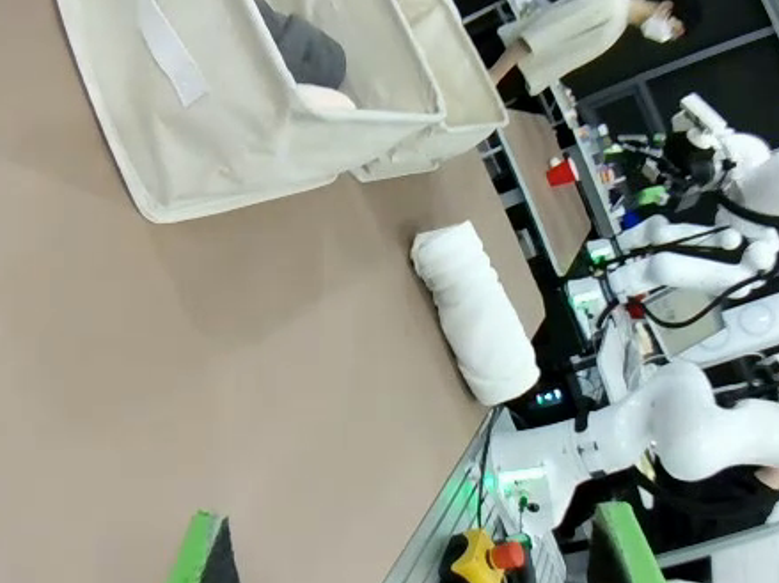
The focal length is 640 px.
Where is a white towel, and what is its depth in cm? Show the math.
Position in the image: (481, 323)
Edges: (436, 230), (514, 395)
Apparent size = sqrt((514 - 436)^2 + (395 - 230)^2) = 183 px
Physical size ≈ 20.6 cm
Depth = focal length * physical size / apparent size = 640 * 20.6 / 183 = 72.0 cm
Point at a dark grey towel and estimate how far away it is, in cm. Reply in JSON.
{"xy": [311, 54], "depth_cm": 51.5}
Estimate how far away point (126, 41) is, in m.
0.347
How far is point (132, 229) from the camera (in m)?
0.372
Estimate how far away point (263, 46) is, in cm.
31.8
